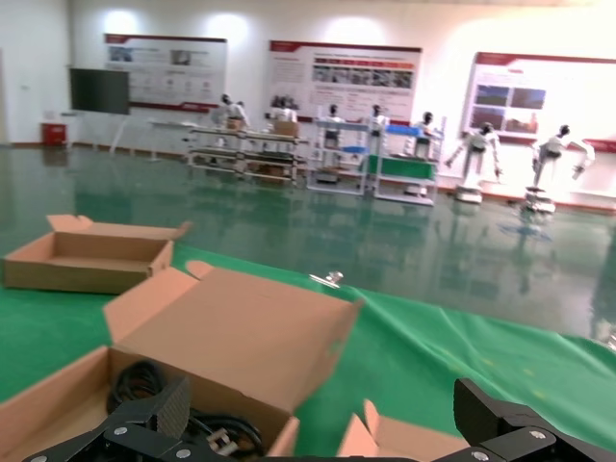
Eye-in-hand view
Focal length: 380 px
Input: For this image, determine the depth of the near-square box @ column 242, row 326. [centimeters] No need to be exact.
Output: approximately 49 centimeters
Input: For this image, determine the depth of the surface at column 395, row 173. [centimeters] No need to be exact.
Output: approximately 502 centimeters
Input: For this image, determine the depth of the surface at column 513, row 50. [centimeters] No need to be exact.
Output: approximately 507 centimeters
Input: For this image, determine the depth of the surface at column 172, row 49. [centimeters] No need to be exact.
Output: approximately 640 centimeters
